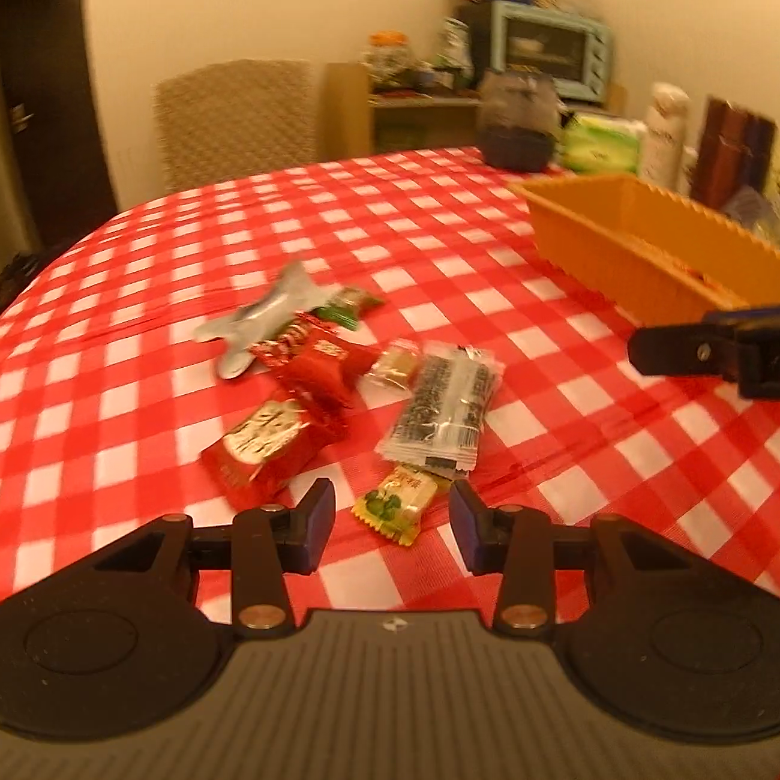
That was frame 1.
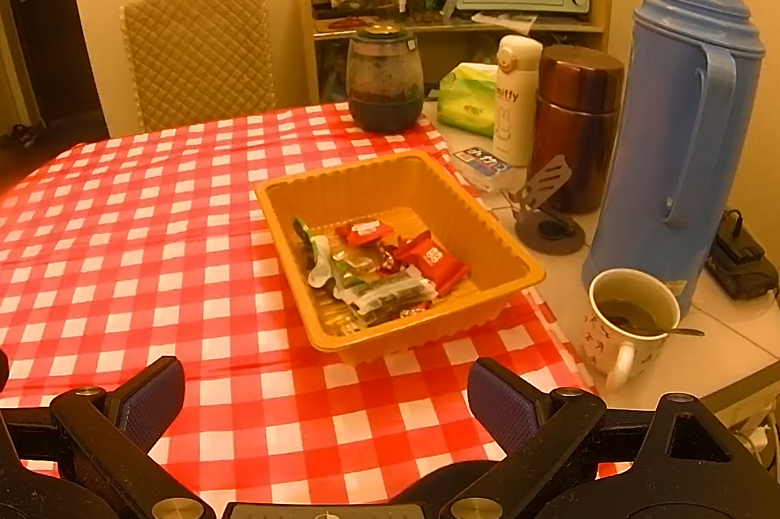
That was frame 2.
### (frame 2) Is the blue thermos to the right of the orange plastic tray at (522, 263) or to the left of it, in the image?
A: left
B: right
B

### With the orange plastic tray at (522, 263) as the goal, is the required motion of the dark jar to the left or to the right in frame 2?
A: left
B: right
B

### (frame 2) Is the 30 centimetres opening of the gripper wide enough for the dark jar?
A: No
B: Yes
B

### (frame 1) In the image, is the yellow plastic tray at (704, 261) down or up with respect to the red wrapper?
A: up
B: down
A

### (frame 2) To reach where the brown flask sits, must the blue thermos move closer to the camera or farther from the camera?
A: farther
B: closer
A

